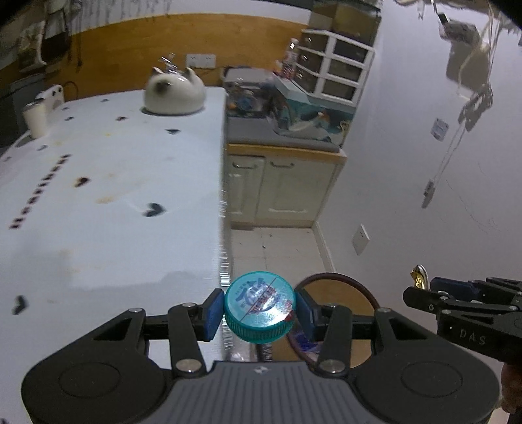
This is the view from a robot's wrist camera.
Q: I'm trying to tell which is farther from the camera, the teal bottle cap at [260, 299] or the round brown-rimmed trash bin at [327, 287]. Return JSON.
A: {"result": "round brown-rimmed trash bin"}
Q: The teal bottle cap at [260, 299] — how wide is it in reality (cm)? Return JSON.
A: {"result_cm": 3.9}
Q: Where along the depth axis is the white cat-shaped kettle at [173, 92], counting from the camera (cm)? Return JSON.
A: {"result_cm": 47.7}
